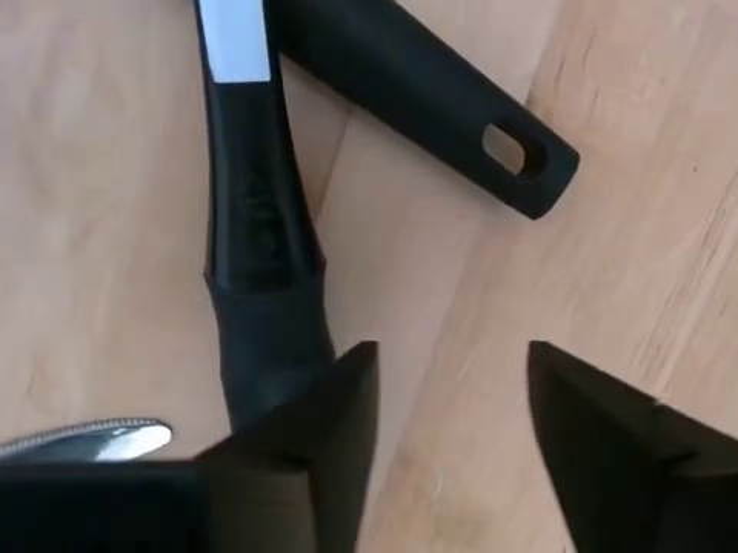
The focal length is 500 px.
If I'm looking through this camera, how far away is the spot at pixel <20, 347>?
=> 5.3 inches
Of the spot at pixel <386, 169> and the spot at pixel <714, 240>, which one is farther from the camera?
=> the spot at pixel <714, 240>
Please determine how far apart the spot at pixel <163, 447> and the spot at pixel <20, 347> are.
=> 1.8 inches
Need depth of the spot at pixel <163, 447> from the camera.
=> 5.8 inches
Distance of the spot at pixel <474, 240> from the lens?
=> 5.8 inches
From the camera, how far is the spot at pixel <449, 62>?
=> 4.8 inches
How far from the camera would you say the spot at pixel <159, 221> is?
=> 5.2 inches
